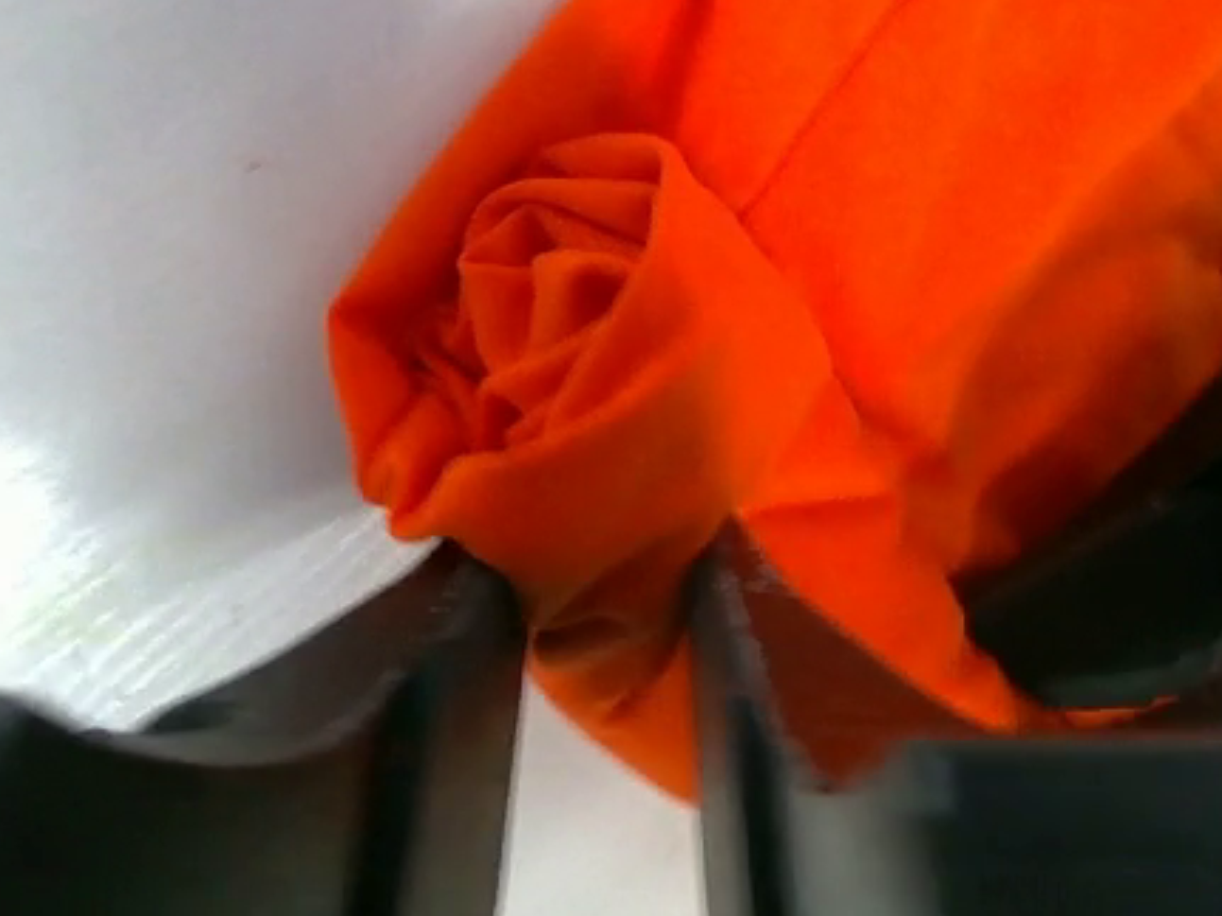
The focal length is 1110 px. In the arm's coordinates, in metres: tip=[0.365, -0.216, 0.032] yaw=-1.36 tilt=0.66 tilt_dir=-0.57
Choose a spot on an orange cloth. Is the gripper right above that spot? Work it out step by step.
Orange cloth: pixel (869, 208)
Going straight down, the gripper lands at: (609, 516)
Offset right in the picture: about 0.041 m
Offset up in the picture: about 0.036 m
Picture right, in the arm's axes = (cos(yaw), sin(yaw)) = (cos(-1.36), sin(-1.36)) = (0.209, -0.978)
Picture up, in the arm's axes = (-sin(yaw), cos(yaw)) = (0.978, 0.209)
Move = offset right * picture right + offset up * picture up = 0.041 * (0.209, -0.978) + 0.036 * (0.978, 0.209) = (0.044, -0.033) m
Goal = tip + move = (0.365, -0.216) + (0.044, -0.033) = (0.409, -0.249) m
Distance to move = sqrt(0.044^2 + (-0.033)^2) = 0.055 m
Lined up (within 0.02 m)? 0.055 >= 0.02, so no
